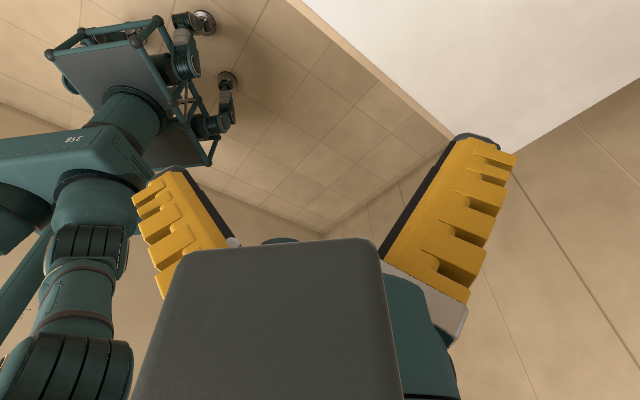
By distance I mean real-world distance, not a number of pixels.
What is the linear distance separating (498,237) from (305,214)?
134.6 cm

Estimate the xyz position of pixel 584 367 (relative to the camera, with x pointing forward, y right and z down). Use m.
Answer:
(0.890, 0.855, 0.541)

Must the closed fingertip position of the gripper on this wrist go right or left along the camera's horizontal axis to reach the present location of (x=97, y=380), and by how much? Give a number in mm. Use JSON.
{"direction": "left", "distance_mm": 187}

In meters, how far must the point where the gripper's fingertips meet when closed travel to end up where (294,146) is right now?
1.603

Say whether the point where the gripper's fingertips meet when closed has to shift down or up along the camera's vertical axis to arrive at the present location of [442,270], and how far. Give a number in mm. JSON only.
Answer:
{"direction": "down", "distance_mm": 33}

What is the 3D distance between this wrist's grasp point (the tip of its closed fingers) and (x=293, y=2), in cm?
50.5

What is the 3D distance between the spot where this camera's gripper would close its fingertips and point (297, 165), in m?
1.705

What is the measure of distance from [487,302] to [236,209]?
1.610 meters

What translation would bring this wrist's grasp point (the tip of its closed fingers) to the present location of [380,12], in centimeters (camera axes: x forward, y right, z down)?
(38.1, 11.3, -33.5)

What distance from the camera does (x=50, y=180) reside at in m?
0.609

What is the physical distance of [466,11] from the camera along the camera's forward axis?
0.511 m

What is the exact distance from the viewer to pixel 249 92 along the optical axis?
1.420 metres

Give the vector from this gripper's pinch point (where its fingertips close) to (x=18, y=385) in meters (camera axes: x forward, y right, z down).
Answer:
(0.072, -0.219, 0.148)

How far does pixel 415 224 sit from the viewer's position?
0.282 feet

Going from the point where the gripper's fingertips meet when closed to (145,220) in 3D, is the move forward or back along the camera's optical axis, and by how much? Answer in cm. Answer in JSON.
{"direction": "back", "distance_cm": 2.9}

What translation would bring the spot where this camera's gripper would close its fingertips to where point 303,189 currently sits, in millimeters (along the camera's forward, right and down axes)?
(1866, -118, -64)

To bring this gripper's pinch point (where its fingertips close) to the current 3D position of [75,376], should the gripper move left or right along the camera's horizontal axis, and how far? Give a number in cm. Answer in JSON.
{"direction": "left", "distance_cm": 19.9}

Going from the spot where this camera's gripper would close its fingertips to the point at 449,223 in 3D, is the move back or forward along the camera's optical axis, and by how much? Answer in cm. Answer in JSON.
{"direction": "back", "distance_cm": 4.6}

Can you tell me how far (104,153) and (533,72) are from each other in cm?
93.5

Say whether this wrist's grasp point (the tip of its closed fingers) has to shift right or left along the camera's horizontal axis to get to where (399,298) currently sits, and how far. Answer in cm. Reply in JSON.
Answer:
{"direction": "right", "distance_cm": 1.9}
